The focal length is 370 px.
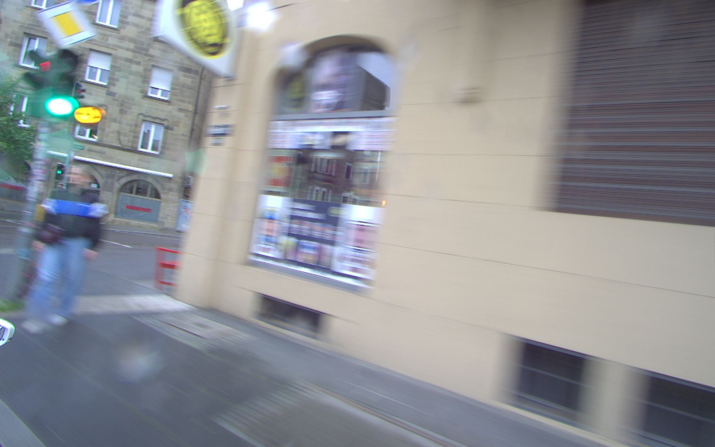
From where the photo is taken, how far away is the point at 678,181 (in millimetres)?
2953

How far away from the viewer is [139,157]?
23.4 m

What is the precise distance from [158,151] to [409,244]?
24612 millimetres

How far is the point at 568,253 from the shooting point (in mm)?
3231

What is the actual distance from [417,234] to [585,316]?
5.49 ft

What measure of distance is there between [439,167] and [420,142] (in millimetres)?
384

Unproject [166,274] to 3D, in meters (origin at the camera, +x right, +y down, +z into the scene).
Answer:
(-3.88, 0.80, 7.40)

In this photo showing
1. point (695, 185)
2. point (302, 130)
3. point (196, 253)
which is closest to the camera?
point (695, 185)

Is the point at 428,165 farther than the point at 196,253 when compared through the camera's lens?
No

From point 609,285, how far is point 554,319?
510mm

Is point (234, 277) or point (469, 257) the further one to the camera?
point (234, 277)

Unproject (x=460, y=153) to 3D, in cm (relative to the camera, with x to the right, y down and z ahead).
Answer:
(105, -80, 379)

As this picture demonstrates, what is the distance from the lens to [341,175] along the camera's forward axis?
9.60 m

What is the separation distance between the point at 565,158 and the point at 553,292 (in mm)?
1189

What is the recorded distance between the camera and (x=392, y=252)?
4075 millimetres

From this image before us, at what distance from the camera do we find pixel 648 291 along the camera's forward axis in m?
2.91

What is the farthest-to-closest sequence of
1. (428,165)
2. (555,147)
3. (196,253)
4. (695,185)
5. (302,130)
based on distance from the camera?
(196,253), (302,130), (428,165), (555,147), (695,185)

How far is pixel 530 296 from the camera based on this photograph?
10.9ft

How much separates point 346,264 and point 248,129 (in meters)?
2.55

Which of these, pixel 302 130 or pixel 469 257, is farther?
pixel 302 130

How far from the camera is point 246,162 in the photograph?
214 inches

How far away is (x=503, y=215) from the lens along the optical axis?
3507 mm

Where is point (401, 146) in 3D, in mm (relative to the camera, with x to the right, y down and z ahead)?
(474, -936, 4125)
